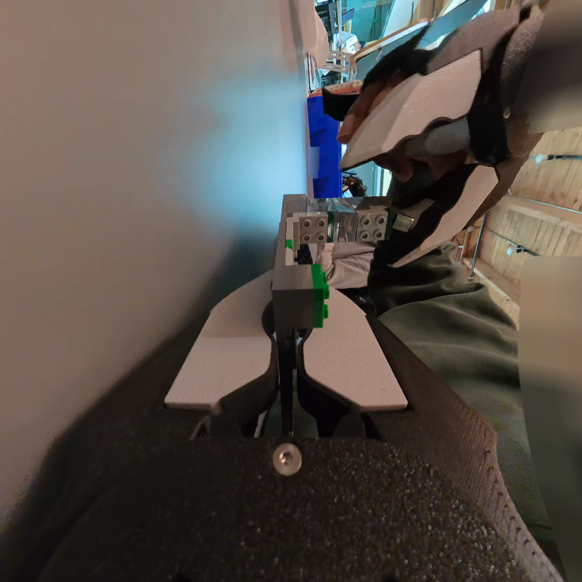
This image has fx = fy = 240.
For my depth test, please say which of point (123, 177) and point (450, 438) is the farther object. -> As for point (123, 177) and point (450, 438), the farther away is point (123, 177).
Measure how far the green plate at pixel (320, 296) and point (123, 177) are from each other. Report lengths in millimetres. A rough figure will do. -> From the green plate at pixel (320, 296) to point (123, 177) it is 76 mm.
Give the depth of point (211, 371) relative to the camera. Report lengths in millimetres. A rough figure will do. -> Point (211, 371) lies at roughly 71 mm from the camera.
Estimate how far from the lens the green plate at pixel (320, 296) is. Report lengths in millimetres. A rough figure will do. -> The green plate at pixel (320, 296) has a depth from the camera of 79 mm.
How far apart are point (450, 438) and point (211, 371) in real space, point to point? Report lengths in millimetres. A rough figure will do. -> The distance of point (450, 438) from point (211, 371) is about 63 mm.
How far into the scene is point (454, 302), counting from the camera? Report lengths in millimetres. A rough figure will do. -> In this image, the depth of point (454, 302) is roughly 381 mm.
